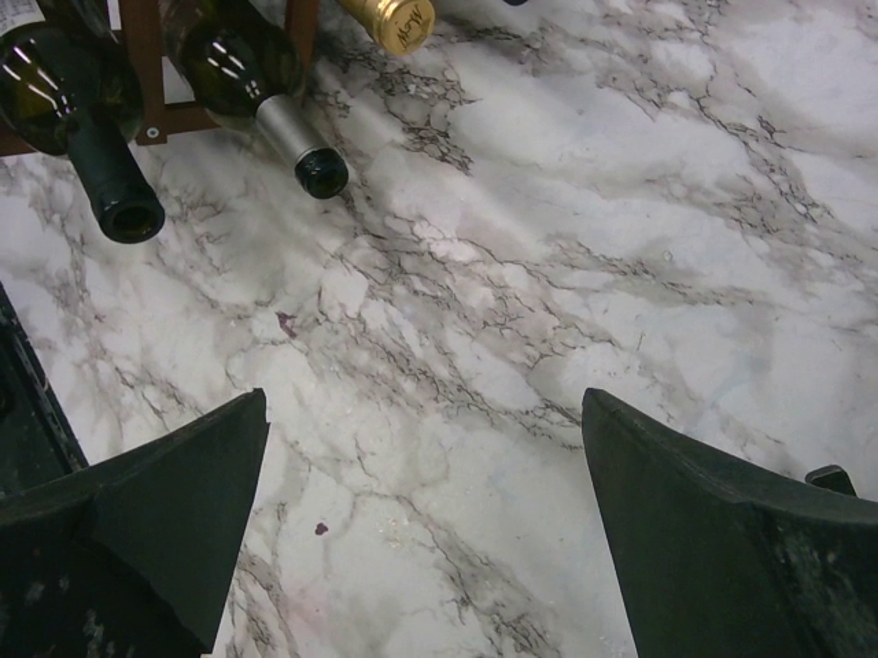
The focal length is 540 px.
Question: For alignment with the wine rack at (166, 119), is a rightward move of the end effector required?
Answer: No.

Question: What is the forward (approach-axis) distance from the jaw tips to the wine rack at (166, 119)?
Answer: Approximately 10.9 inches.

